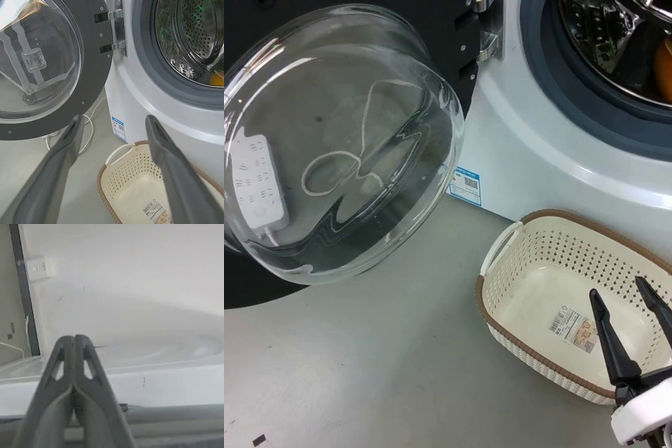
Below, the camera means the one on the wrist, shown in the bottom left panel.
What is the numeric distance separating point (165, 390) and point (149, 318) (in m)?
0.560

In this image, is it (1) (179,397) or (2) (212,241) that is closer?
(1) (179,397)

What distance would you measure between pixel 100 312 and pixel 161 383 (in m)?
0.619

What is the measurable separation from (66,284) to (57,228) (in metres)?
0.259

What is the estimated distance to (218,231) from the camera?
1.032m

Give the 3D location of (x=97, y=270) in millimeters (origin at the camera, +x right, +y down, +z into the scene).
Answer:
(-64, -273, 1139)

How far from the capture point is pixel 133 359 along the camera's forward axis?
2.205 ft

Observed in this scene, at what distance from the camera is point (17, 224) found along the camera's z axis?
3.872 feet

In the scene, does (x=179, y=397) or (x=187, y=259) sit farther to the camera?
(x=187, y=259)

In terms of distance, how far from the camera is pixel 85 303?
1.152 m

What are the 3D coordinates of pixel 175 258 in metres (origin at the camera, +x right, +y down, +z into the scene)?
(0.240, -0.294, 1.069)

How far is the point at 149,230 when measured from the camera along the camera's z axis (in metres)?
1.088

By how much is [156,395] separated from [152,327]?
1.810ft

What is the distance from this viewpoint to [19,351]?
1.064 meters

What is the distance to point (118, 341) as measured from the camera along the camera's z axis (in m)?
1.111

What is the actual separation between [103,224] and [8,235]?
0.414 metres

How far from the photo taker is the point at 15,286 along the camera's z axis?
1116mm

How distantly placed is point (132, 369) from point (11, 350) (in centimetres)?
60.2

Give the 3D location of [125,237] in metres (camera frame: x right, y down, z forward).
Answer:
(0.052, -0.402, 1.111)

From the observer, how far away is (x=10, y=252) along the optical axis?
1.115 m
